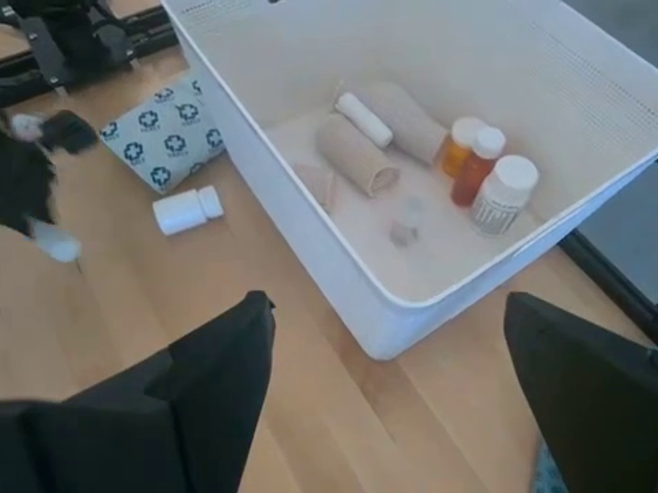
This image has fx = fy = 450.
Fingertips to the white bin located at <510, 62>: how far?
Answer:
0.446 metres
Sighting down the gripper, is the beige roll located at <358, 159> within 0.01 metres of that line?
Answer:
no
Distance from the jaw tips to the white roll located at <191, 207> along the approach axis?
Answer:
0.384 metres
L/R offset to the white roll located at <191, 207> from the tips?
Answer:
left 0.180 metres
